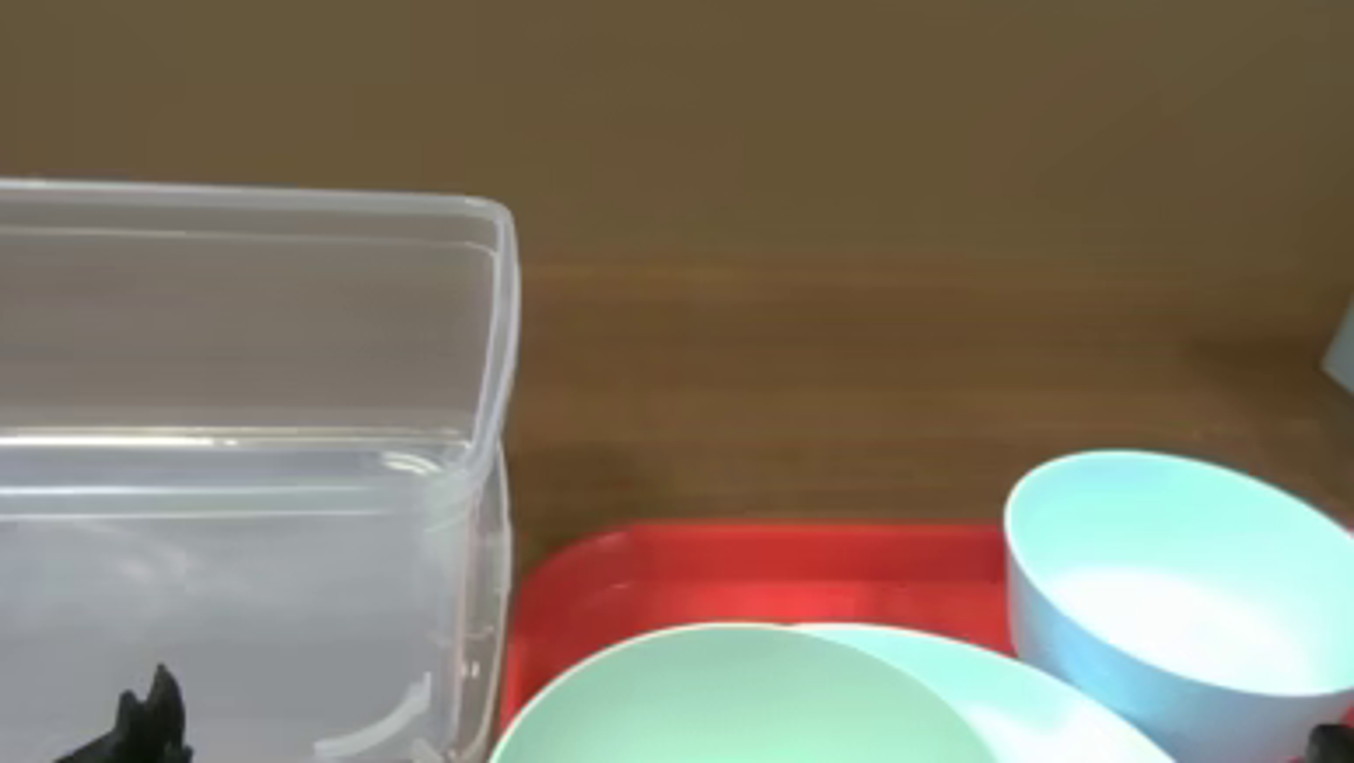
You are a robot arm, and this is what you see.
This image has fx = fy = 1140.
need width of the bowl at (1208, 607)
0.12 metres
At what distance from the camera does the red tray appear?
0.38 metres
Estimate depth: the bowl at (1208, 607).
0.40 metres
